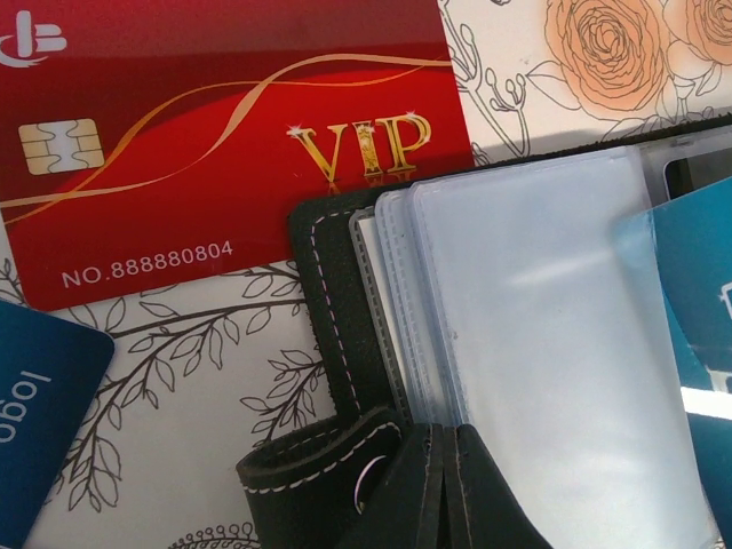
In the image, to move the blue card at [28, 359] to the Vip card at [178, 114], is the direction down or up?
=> up
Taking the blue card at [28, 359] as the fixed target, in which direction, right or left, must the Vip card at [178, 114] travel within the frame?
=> left
